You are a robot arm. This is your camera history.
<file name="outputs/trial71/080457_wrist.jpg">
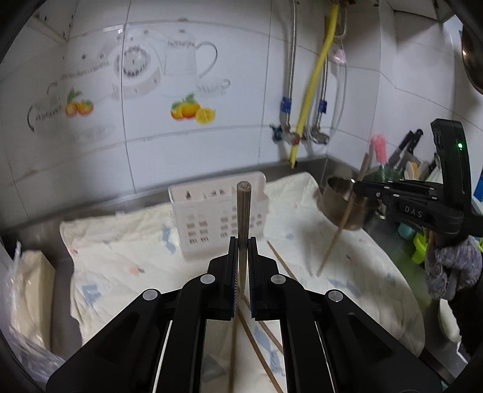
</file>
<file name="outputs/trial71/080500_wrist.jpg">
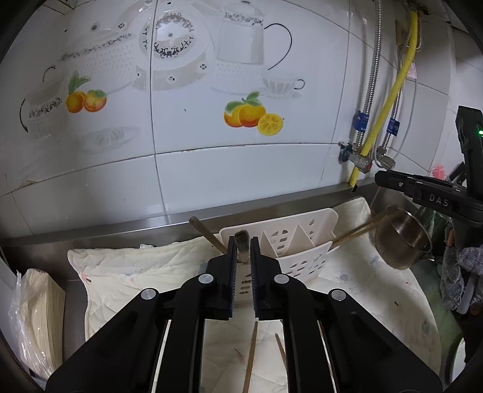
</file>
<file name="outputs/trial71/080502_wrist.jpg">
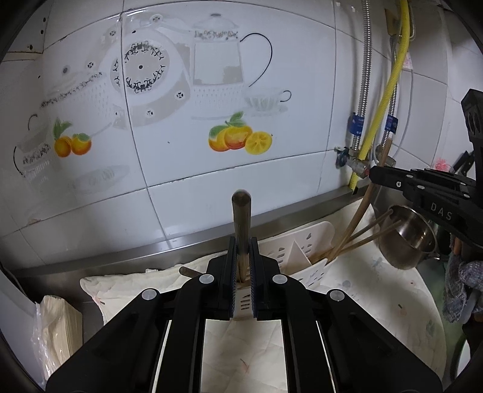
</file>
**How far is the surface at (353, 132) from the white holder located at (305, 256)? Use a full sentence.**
In the real scene, the surface at (353, 132) and the white holder located at (305, 256) are separated by 10.1 in, point to point.

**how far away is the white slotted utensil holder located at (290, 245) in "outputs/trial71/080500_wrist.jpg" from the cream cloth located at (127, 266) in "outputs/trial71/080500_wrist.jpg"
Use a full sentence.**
In the real scene, the cream cloth located at (127, 266) in "outputs/trial71/080500_wrist.jpg" and the white slotted utensil holder located at (290, 245) in "outputs/trial71/080500_wrist.jpg" are separated by 11.2 in, point to point.

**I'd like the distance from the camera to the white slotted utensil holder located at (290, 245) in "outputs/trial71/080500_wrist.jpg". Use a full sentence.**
In camera coordinates, the white slotted utensil holder located at (290, 245) in "outputs/trial71/080500_wrist.jpg" has a depth of 12.1 in.

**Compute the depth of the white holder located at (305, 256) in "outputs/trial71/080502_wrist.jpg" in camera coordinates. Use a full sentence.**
The depth of the white holder located at (305, 256) in "outputs/trial71/080502_wrist.jpg" is 10.8 in.

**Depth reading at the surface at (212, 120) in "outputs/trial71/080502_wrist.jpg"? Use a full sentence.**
The camera is separated from the surface at (212, 120) in "outputs/trial71/080502_wrist.jpg" by 9.1 in.

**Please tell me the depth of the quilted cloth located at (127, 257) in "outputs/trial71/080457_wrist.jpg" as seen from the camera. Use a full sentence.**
Seen from the camera, the quilted cloth located at (127, 257) in "outputs/trial71/080457_wrist.jpg" lies at a depth of 13.0 in.

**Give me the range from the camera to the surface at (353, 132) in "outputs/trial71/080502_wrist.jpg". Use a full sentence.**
The distance from the camera to the surface at (353, 132) in "outputs/trial71/080502_wrist.jpg" is 12.1 in.

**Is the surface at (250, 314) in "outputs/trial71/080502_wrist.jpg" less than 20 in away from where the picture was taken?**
yes

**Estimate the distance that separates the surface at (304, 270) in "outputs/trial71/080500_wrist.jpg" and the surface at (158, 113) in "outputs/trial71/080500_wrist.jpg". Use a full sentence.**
Taking depth into account, the surface at (304, 270) in "outputs/trial71/080500_wrist.jpg" and the surface at (158, 113) in "outputs/trial71/080500_wrist.jpg" are 12.2 in apart.

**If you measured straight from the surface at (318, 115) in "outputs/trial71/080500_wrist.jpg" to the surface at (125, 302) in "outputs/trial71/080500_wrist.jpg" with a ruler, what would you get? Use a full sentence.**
Measured point to point, the surface at (318, 115) in "outputs/trial71/080500_wrist.jpg" and the surface at (125, 302) in "outputs/trial71/080500_wrist.jpg" are 19.0 in apart.

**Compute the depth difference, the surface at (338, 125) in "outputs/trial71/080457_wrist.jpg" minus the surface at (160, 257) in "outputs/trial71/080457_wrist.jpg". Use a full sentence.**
The difference in camera distance, the surface at (338, 125) in "outputs/trial71/080457_wrist.jpg" minus the surface at (160, 257) in "outputs/trial71/080457_wrist.jpg", is 9.1 in.

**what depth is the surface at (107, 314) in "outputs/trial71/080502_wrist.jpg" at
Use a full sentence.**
The distance from the camera to the surface at (107, 314) in "outputs/trial71/080502_wrist.jpg" is 9.5 in.

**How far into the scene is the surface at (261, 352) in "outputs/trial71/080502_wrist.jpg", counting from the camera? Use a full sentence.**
The surface at (261, 352) in "outputs/trial71/080502_wrist.jpg" has a depth from the camera of 9.1 in.

